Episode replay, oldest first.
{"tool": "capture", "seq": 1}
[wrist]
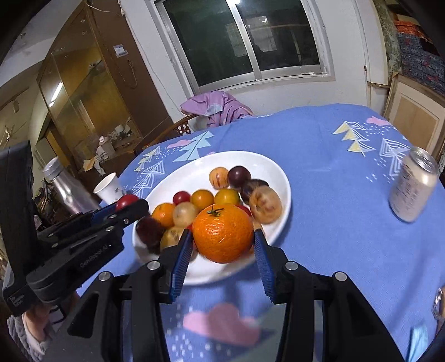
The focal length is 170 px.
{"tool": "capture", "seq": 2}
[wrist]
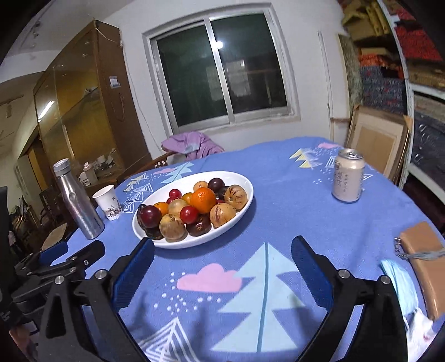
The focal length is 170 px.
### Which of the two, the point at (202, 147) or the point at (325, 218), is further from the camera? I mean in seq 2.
The point at (202, 147).

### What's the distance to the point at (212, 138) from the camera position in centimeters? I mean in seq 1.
46.8 cm.

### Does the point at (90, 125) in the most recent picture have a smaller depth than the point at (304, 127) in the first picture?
No.

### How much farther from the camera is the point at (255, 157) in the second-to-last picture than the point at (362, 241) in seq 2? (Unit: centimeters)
10.9 cm.

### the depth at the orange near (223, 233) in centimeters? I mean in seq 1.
10.5 cm.

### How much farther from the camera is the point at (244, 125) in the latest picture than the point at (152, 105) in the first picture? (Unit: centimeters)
20.3 cm.

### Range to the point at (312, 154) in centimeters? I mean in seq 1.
29.6 cm.

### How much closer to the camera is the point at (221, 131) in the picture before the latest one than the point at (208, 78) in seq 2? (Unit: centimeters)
79.9 cm.

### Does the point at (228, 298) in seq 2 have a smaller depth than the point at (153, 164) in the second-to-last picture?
Yes.

